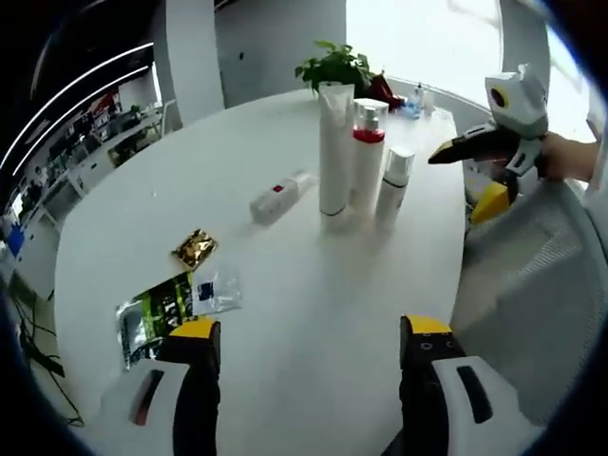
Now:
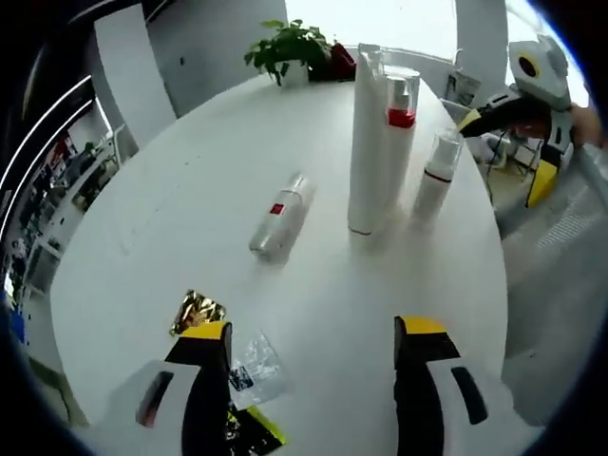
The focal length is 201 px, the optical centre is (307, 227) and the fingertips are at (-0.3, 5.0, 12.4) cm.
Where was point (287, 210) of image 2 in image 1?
[284, 191]
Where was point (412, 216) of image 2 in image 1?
[374, 214]
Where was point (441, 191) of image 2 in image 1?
[393, 195]
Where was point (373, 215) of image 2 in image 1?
[335, 202]
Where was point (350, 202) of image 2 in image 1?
[320, 190]
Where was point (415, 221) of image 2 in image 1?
[376, 219]
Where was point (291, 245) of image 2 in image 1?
[280, 215]
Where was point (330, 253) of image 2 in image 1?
[305, 226]
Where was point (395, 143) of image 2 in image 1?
[359, 154]
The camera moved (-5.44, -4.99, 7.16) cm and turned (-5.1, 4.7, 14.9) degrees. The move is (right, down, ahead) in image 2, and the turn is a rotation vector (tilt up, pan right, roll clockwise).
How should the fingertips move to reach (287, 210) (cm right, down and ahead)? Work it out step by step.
Match in image 1: (284, 191)
Lens distortion: small
Without the rotation = (284, 191) rotated by (5.1, -4.7, -14.9) degrees = (255, 181)
Disparity in x = 255 - 287 = -32 px
Pixels from centre = 255 - 307 = -52 px
Depth = (focal length · move right - pixels from centre · move ahead) / disparity = (201 · (-5.44) - (-52) · 7.16) / (-32) = (-1093.44 - (-372.32)) / (-32) = -721.12 / (-32) = 22.5 cm
Right of the camera = (x - centre x) · depth / focal length = (287 - 307) · 22.5 / 201 = -2.2 cm
Down from the camera = (y - centre y) · depth / focal length = (210 - 227) · 22.5 / 201 = -1.9 cm
From the fingertips = (right, down, depth) - fingertips = (-2.2, -1.9, 22.5) - (-0.3, 5.0, 12.4) = (-1.9, -6.9, 10.1) cm
If I closed now, would that point be between the fingertips? no
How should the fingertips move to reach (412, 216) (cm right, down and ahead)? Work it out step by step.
Match in image 1: (374, 214)
Lens distortion: too large to triangulate
Depth ≈ 20.3 cm
Right of the camera ≈ 11.8 cm
Down from the camera ≈ -1.3 cm
From the fingertips = (right, down, depth) - fingertips = (11.8, -1.3, 20.3) - (-0.3, 5.0, 12.4) = (12.1, -6.3, 7.9) cm
If I closed now, would that point be between the fingertips? no
